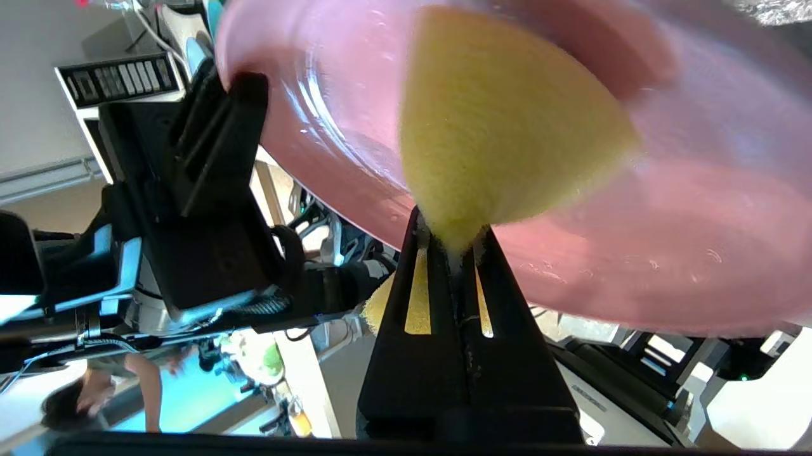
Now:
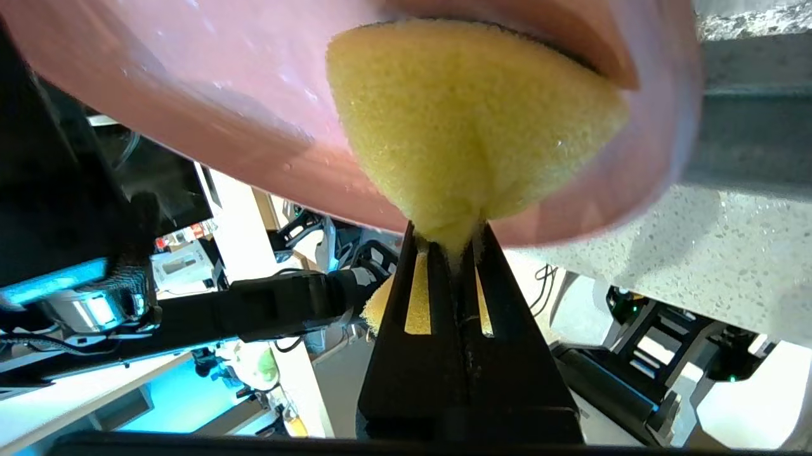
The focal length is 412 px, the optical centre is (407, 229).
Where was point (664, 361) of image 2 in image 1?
[675, 359]
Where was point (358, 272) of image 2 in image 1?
[370, 264]
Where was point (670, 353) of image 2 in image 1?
[680, 352]
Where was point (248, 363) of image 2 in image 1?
[254, 357]
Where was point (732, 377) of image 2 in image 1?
[743, 376]
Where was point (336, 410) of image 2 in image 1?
[340, 405]
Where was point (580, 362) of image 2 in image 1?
[594, 357]
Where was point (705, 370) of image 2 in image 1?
[715, 369]
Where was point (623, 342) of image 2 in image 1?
[633, 339]
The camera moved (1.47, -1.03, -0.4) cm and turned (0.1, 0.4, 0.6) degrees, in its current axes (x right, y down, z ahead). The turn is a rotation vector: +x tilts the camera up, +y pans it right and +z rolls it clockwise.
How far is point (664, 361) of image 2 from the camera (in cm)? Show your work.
In image 1: (675, 359)
Lens distortion: small
Corrected for the turn = (675, 359) rotated by (-0.1, -0.4, -0.6) degrees = (672, 356)
Parallax in x = 672 - 664 = 8 px, too small to triangulate
Depth by eye ≈ 85.4 cm
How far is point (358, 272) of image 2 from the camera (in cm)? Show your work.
In image 1: (370, 264)
Lens distortion: small
Corrected for the turn = (370, 264) rotated by (-0.1, -0.4, -0.6) degrees = (367, 265)
Parallax in x = 367 - 358 = 9 px, too small to triangulate
Depth by eye ≈ 62.1 cm
